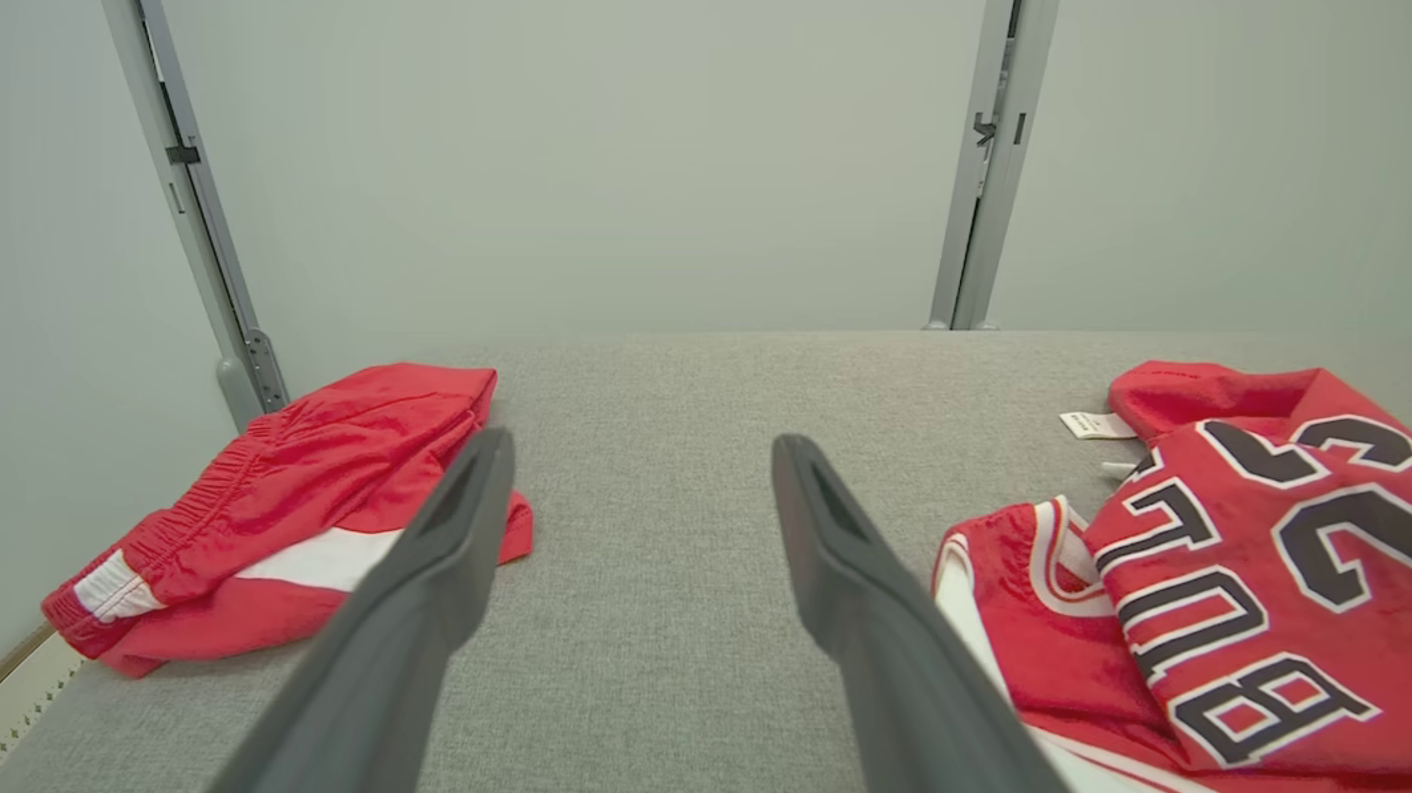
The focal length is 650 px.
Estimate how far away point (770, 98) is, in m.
0.76
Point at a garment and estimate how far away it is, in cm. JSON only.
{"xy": [229, 574], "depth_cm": 27.7}
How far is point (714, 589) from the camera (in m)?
0.28
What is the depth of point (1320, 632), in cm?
20.5
